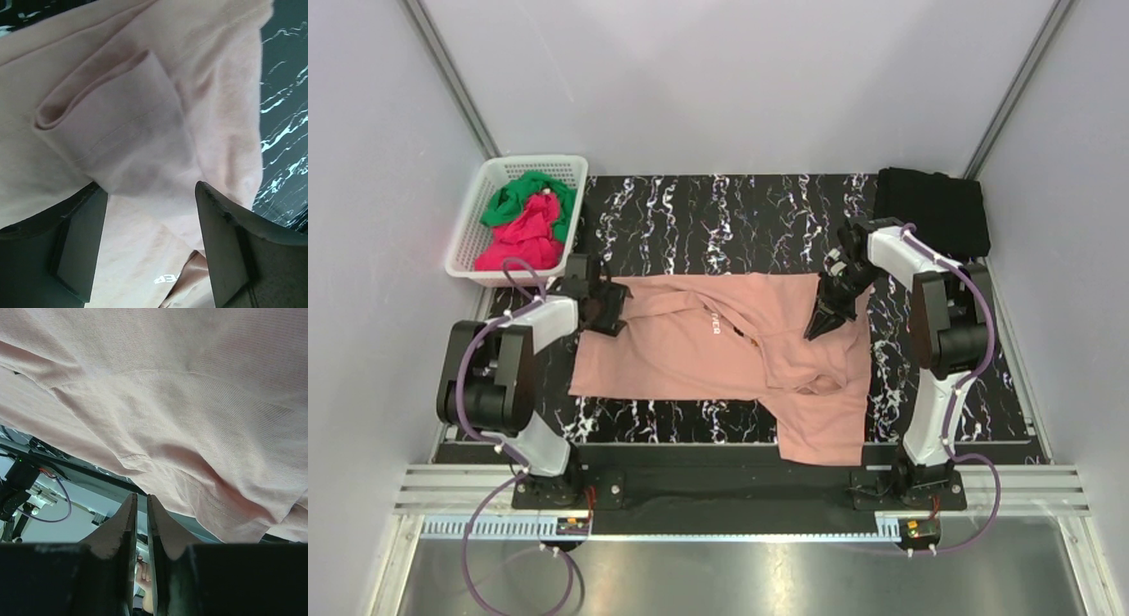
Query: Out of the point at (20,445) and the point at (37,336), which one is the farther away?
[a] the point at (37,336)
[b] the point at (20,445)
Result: [b] the point at (20,445)
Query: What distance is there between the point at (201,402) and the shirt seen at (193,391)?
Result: 0.8 cm
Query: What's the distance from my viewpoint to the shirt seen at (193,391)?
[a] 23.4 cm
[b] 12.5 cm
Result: [b] 12.5 cm
